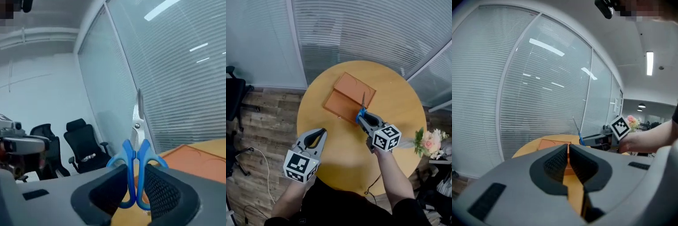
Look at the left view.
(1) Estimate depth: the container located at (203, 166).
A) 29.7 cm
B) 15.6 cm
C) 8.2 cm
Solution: B
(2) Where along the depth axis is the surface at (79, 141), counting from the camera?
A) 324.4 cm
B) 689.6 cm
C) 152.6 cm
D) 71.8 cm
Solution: C
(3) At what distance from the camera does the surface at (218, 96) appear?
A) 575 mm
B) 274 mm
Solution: B
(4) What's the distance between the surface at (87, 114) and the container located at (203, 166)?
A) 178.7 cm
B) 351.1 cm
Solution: A
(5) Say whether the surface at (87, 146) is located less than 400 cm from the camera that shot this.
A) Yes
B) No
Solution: A
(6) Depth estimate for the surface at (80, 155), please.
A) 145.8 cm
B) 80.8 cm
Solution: A
